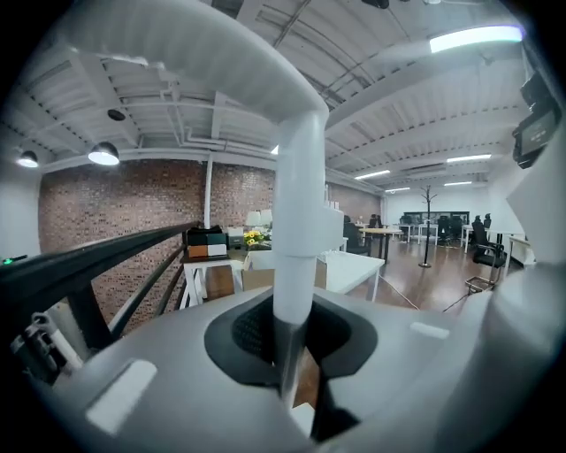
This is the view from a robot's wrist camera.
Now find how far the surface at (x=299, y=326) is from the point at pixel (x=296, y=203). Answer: ~2.8 inches.
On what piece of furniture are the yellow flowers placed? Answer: The yellow flowers are on a table.
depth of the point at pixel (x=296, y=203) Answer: ~2.5 inches.
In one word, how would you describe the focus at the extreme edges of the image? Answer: Blurry
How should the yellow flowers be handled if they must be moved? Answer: They should be lifted gently from their base or container so that the petals are not crushed.
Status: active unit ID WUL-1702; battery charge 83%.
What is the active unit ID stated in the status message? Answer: WUL-1702
